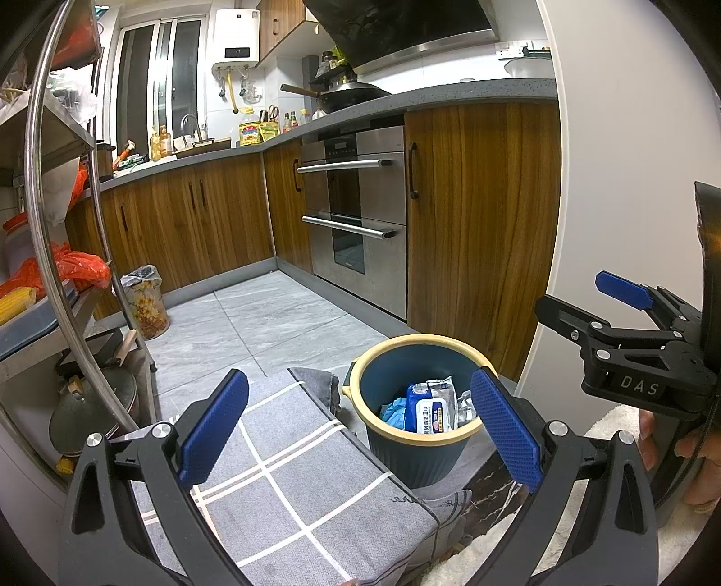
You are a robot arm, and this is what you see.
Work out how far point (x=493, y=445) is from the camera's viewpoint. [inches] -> 21.8
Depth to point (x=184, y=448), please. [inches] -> 2.5
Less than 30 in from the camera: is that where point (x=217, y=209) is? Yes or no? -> No
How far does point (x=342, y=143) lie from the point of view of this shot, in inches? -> 33.1
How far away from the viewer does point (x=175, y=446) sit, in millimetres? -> 63
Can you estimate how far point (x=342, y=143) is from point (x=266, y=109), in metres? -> 1.328
